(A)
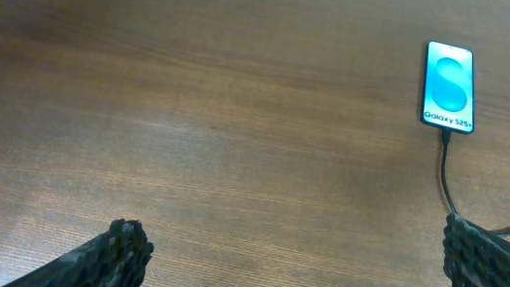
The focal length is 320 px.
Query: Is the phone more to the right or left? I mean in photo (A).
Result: right
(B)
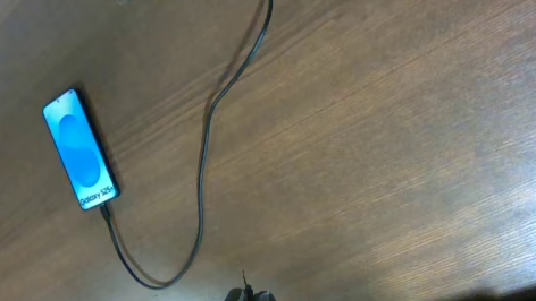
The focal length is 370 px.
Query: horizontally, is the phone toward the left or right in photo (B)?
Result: left
